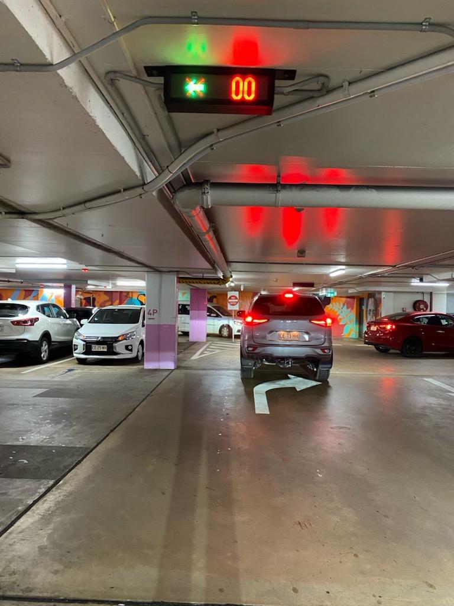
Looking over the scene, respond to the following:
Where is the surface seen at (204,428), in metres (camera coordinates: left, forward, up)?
(0.29, 4.88, -1.63)

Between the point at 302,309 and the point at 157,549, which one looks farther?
the point at 302,309

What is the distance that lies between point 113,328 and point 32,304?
2.19 meters

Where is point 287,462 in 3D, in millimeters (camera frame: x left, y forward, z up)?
(-623, 3873, -1653)

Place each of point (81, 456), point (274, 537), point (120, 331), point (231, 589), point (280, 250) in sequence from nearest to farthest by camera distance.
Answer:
point (231, 589) < point (274, 537) < point (81, 456) < point (280, 250) < point (120, 331)

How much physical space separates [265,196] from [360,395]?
467cm

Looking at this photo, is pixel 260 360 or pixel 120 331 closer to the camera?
pixel 260 360

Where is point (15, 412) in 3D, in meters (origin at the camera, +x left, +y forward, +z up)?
(3.08, 5.43, -1.60)

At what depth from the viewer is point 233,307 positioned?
1546 cm

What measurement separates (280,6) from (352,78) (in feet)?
2.44

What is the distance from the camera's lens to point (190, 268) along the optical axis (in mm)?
9891

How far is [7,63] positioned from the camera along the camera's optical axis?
1832 millimetres

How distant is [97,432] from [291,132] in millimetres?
4022

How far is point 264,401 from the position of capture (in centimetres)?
635

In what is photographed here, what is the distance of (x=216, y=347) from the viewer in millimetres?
15625

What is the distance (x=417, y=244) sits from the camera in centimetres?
729

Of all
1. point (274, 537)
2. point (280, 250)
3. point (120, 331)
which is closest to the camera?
point (274, 537)

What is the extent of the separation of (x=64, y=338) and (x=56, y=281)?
26.1 feet

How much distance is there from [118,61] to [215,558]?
3.07 m

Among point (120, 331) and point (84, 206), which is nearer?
point (84, 206)

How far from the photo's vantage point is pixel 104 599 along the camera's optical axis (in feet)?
6.68

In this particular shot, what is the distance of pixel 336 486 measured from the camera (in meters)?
3.38

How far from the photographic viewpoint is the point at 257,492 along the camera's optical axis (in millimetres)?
3240
